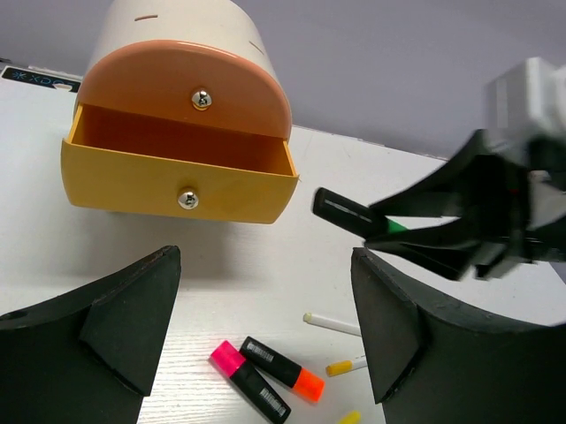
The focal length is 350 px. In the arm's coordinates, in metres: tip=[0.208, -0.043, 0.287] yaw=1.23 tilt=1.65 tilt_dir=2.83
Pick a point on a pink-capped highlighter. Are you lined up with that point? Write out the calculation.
Pink-capped highlighter: at (228, 359)
Spot straight below the gripper: (170, 417)
Gap right in the image ≈ 0.048 m
Gap up in the image ≈ 0.058 m
Image right, in the arm's axes = (cos(yaw), sin(yaw)) = (cos(1.23), sin(1.23)) = (0.334, 0.942)
Image up, in the arm's axes = (-sin(yaw), cos(yaw)) = (-0.942, 0.334)
Move = gap right * image right + gap up * image up = 0.048 * (0.334, 0.942) + 0.058 * (-0.942, 0.334) = (-0.039, 0.065) m
New position = tip + move = (0.208, -0.043) + (-0.039, 0.065) = (0.169, 0.022) m
Distance to move = sqrt((-0.039)^2 + 0.065^2) = 0.076 m
Lined up (within 0.02 m)? 0.076 >= 0.02, so no
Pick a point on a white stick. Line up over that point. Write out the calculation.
White stick: at (311, 318)
Spot straight below the gripper: (170, 417)
Gap right in the image ≈ 0.155 m
Gap up in the image ≈ 0.130 m
Image right, in the arm's axes = (cos(yaw), sin(yaw)) = (cos(1.23), sin(1.23)) = (0.334, 0.942)
Image up, in the arm's axes = (-sin(yaw), cos(yaw)) = (-0.942, 0.334)
Move = gap right * image right + gap up * image up = 0.155 * (0.334, 0.942) + 0.130 * (-0.942, 0.334) = (-0.071, 0.189) m
New position = tip + move = (0.208, -0.043) + (-0.071, 0.189) = (0.137, 0.146) m
Distance to move = sqrt((-0.071)^2 + 0.189^2) = 0.202 m
Lined up before the move (within 0.02 m)? 0.202 >= 0.02, so no
